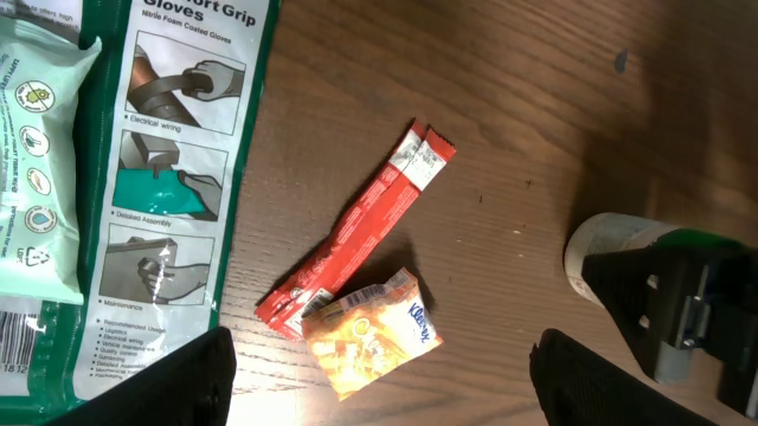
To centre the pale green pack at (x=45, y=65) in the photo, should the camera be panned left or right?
left

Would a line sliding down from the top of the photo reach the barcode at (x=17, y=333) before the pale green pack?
no

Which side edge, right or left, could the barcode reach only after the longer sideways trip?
right

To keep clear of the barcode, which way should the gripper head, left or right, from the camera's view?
right

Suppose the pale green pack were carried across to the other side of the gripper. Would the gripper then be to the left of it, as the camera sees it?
yes

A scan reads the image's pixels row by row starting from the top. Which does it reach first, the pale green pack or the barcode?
the pale green pack

